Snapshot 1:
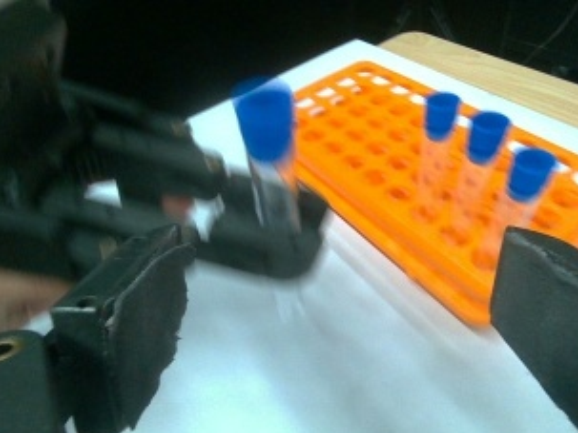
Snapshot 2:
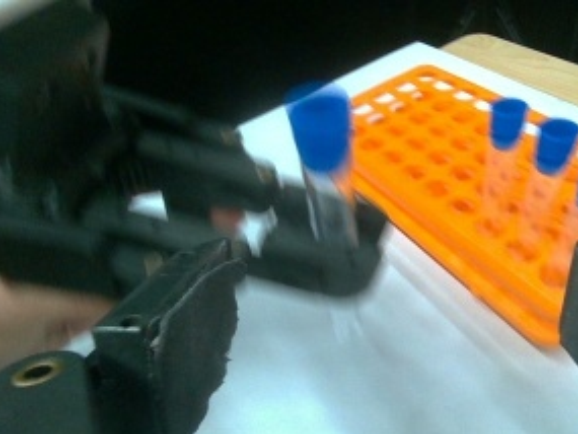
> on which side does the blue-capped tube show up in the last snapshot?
right
